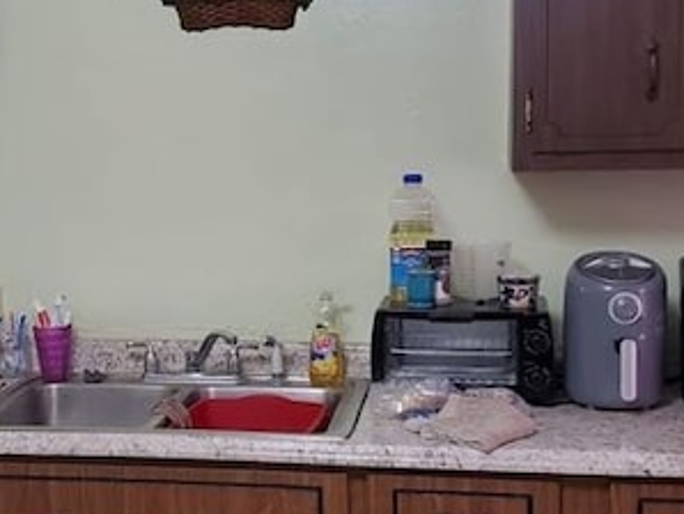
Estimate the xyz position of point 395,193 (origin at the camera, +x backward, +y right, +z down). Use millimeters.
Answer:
(-2831, 115, -136)

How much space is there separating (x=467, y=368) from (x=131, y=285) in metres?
0.79

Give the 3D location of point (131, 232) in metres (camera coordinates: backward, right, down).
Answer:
(-2.91, -0.48, -0.06)

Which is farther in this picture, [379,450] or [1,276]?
[1,276]

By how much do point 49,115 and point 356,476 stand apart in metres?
1.15

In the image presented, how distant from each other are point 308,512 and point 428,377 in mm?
480

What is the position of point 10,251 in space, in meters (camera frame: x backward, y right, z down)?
(-2.94, -0.77, -0.01)

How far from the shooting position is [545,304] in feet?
8.89

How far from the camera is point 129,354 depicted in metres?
2.90

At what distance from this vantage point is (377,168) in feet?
9.30

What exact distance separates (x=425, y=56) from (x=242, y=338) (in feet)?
2.42

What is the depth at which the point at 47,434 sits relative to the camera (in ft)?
7.77

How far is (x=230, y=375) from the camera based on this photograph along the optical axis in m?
2.84

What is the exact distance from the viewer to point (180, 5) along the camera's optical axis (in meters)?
2.83

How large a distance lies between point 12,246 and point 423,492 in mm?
1194

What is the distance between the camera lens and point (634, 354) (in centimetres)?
249

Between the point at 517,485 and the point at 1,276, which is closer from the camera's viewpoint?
the point at 517,485

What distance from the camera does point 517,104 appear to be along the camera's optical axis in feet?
8.38

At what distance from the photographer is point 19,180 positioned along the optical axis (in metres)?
2.92

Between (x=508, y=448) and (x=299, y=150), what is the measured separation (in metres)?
0.89

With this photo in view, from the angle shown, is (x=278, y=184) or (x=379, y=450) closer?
(x=379, y=450)
